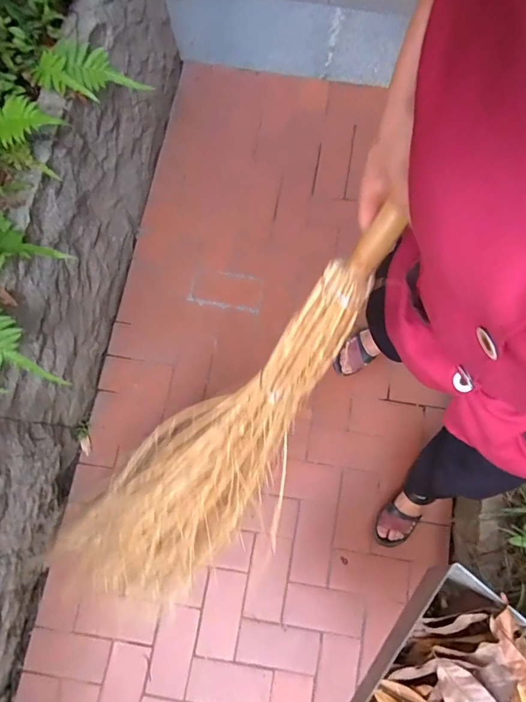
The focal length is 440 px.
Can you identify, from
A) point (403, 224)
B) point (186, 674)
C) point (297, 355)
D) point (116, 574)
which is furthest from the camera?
point (186, 674)

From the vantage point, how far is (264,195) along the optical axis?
1.334 metres

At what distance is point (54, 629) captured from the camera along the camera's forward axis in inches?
40.92

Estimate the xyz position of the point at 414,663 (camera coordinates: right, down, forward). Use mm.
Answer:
(239, 490, 669)

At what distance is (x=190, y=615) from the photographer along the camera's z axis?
1035 millimetres

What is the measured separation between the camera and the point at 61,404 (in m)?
1.052

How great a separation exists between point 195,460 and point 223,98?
1184 millimetres

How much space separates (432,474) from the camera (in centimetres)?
87.3

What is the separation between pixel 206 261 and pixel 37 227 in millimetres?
521

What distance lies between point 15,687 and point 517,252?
1376 mm

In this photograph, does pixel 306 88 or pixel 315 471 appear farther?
pixel 306 88

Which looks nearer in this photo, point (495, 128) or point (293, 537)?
point (495, 128)

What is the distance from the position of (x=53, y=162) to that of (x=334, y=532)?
1026 mm

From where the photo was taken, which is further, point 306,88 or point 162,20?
point 306,88

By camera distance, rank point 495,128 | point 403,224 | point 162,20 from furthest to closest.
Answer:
point 162,20
point 403,224
point 495,128

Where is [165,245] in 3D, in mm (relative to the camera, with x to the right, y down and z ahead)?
(-286, -311, 1313)

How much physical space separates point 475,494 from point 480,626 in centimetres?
22.0

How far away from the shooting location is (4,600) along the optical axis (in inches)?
36.04

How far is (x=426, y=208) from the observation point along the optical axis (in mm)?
265

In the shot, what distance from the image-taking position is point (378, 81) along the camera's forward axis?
4.554 feet

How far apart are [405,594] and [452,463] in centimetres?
45.7

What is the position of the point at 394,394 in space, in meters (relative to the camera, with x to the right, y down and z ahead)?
(0.360, 0.120, 1.174)

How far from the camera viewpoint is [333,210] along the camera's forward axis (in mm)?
1293
